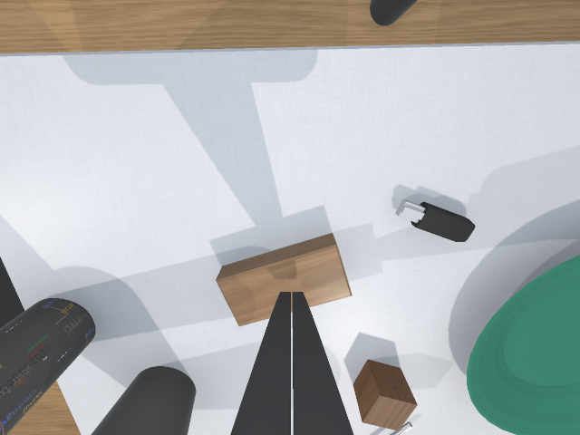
**Find how much deeper the surface at [51, 295] is than the block @ [284, 273] in this image. Report lengths in m. A rough figure will do. Number only.**
0.03

**How far back from the surface at [208, 184] is the surface at [254, 0] along the optical axis? Report lengths in m. A rough figure will do. Number only.**
0.51

**The surface at [553, 85] and the surface at [508, 296]: which one is nearer to the camera?**
surface at [553, 85]

